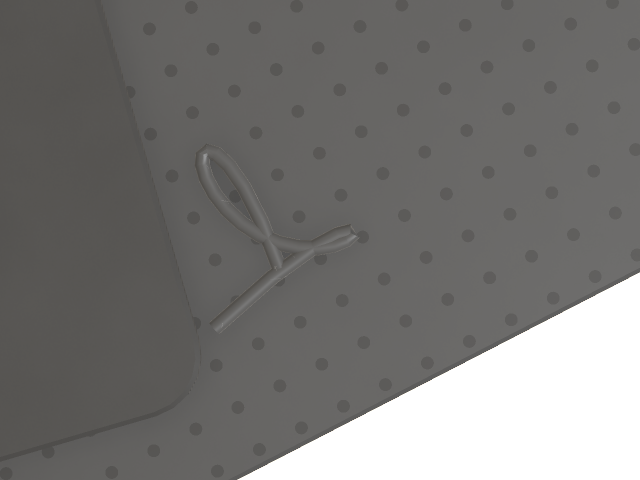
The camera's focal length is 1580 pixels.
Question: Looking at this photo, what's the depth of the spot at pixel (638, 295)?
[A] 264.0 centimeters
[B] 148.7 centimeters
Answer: [B]

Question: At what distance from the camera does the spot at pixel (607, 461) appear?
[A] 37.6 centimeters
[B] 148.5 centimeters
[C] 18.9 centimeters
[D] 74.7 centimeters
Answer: [B]

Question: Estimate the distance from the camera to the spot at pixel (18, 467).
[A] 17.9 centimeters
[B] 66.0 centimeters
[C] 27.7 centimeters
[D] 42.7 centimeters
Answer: [B]

